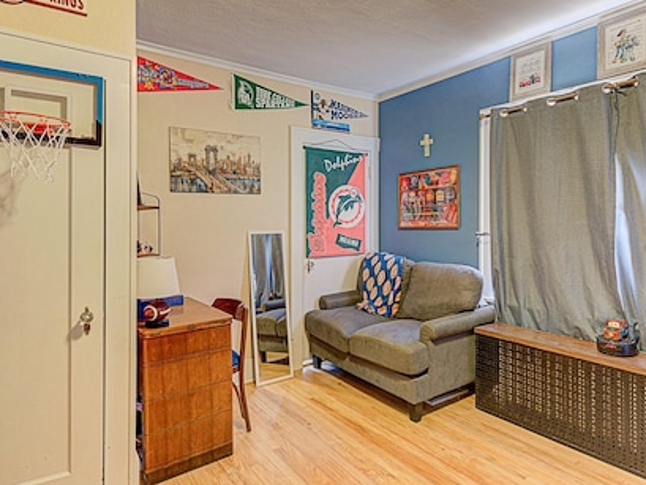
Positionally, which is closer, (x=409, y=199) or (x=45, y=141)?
(x=45, y=141)

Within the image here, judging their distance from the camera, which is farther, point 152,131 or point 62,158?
point 152,131

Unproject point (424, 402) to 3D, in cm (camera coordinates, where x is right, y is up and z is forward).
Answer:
(69, -108, 294)

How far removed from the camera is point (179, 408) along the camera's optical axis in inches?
91.0

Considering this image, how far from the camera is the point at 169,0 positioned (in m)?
2.40

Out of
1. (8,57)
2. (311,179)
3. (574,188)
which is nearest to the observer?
(8,57)

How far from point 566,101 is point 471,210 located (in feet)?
3.57

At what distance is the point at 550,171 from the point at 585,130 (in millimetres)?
329

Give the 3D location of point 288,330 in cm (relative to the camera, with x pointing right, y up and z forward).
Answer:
(-30, -77, 379)

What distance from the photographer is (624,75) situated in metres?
2.49

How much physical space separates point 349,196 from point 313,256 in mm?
724

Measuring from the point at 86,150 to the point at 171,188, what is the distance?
1.33 meters

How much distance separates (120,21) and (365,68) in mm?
2102

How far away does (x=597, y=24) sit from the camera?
2580 mm

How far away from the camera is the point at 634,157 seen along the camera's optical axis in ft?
7.97

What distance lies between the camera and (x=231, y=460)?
8.07 feet

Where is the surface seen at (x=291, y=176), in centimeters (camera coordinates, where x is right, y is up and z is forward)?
(-28, 61, 381)

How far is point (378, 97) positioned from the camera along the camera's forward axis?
4.35 m

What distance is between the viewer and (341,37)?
2895 mm

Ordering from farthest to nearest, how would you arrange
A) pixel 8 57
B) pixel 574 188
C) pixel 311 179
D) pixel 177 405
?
pixel 311 179 → pixel 574 188 → pixel 177 405 → pixel 8 57

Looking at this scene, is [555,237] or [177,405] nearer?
[177,405]

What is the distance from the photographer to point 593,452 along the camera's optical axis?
2440mm

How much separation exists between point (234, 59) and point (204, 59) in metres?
0.23
